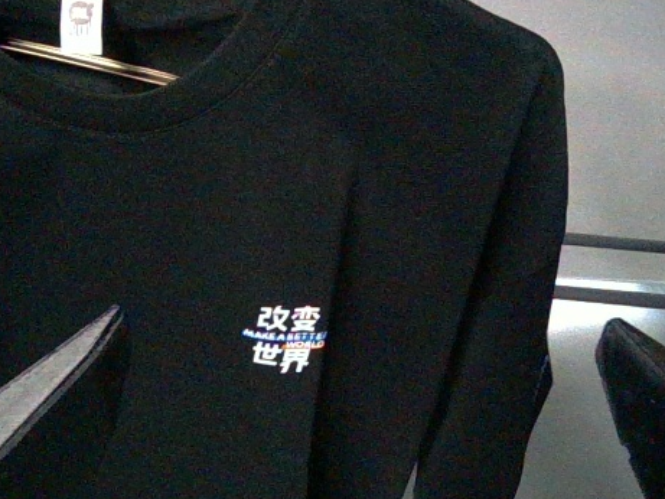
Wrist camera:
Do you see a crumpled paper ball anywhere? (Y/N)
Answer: N
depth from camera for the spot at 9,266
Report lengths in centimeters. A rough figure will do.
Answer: 27
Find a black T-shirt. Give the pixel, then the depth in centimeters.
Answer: 277,159, 26 cm
